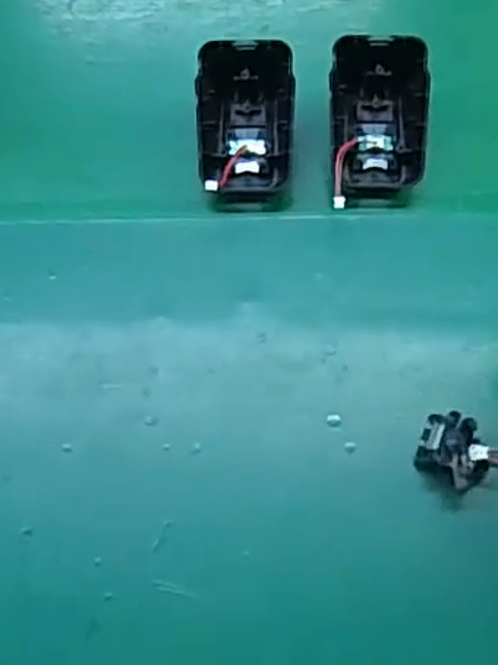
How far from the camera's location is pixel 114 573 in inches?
12.90

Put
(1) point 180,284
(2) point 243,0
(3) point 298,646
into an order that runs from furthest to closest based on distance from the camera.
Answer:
(2) point 243,0 → (1) point 180,284 → (3) point 298,646

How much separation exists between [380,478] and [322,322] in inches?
2.66

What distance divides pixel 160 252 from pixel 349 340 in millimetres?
94

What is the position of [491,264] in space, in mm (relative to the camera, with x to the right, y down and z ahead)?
(108, -31, 364)

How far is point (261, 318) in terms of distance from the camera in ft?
1.163

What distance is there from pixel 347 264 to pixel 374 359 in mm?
45

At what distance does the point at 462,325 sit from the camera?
0.352 metres

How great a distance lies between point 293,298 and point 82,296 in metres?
0.094

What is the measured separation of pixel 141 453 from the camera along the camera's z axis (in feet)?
1.118

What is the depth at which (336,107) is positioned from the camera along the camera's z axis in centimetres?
36.8

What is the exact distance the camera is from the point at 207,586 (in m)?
0.324

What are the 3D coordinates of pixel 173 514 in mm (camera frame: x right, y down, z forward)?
(-30, 71, 333)

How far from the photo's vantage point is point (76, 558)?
329 millimetres

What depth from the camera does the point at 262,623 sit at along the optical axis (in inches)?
12.58

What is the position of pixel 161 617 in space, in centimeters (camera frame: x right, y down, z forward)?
(-3.3, 10.6, 32.2)

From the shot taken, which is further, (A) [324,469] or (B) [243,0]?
(B) [243,0]

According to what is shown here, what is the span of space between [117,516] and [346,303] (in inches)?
5.03

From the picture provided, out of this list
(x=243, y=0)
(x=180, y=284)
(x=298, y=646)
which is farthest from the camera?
(x=243, y=0)

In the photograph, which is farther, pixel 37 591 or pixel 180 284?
pixel 180 284

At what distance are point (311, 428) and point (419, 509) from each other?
0.052 metres

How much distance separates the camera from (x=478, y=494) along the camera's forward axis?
12.99 inches
